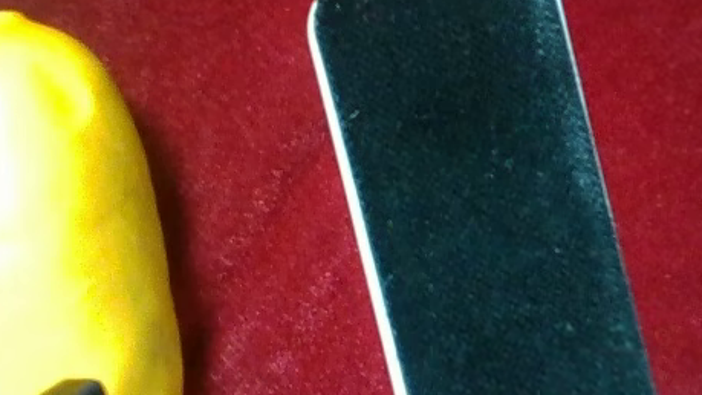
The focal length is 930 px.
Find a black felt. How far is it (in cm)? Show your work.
Pixel: (444, 49)
Edge pixels: (374, 261), (607, 204)
Size in the image = √((607 − 374)² + (261 − 204)²) = 240 px
Physical size ≈ 5.3 cm
Distance = focal length × physical size ÷ size in the image = 930 × 5.3 ÷ 240 = 20.5 cm
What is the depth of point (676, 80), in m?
0.238
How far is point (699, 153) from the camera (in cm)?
23.9
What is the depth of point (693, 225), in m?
0.239
